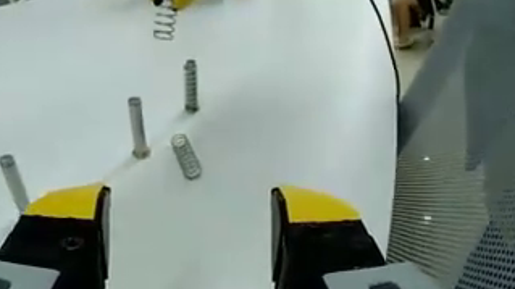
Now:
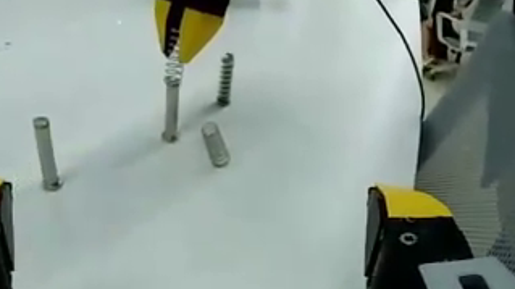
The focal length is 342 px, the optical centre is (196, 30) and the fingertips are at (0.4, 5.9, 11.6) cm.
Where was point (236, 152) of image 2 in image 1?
[207, 161]
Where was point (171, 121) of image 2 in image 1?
[140, 138]
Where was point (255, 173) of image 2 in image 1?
[229, 181]
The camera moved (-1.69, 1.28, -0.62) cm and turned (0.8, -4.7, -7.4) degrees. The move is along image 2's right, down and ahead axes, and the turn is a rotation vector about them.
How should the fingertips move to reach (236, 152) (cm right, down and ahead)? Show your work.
Match in image 1: (207, 161)
Lens distortion: too large to triangulate
Depth by eye ≈ 29.4 cm
Right of the camera ≈ 3.5 cm
Down from the camera ≈ 11.0 cm
From the fingertips = (right, down, depth) - fingertips = (3.5, 11.0, 29.4) - (0.4, 5.9, 11.6) = (3.1, 5.1, 17.8) cm
Is that point where the fingertips would close? no
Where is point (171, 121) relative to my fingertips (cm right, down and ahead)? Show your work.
Match in image 1: (140, 138)
Lens distortion: too large to triangulate
Depth by eye ≈ 30.2 cm
Right of the camera ≈ -2.3 cm
Down from the camera ≈ 8.3 cm
From the fingertips = (right, down, depth) - fingertips = (-2.3, 8.3, 30.2) - (0.4, 5.9, 11.6) = (-2.7, 2.4, 18.6) cm
Is that point where the fingertips would close? no
